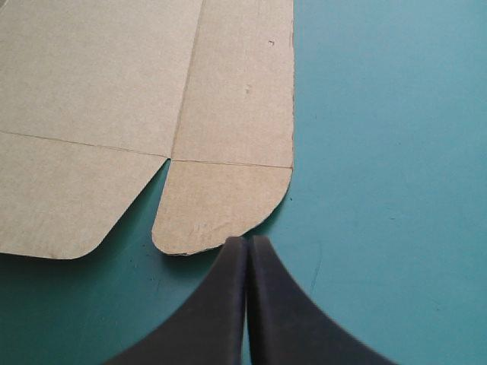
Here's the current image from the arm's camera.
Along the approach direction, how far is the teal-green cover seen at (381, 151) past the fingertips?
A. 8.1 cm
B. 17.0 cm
B
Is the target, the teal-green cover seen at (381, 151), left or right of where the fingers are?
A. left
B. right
B
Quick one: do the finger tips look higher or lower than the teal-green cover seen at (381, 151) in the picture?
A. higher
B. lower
B
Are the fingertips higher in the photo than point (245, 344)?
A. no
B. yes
B
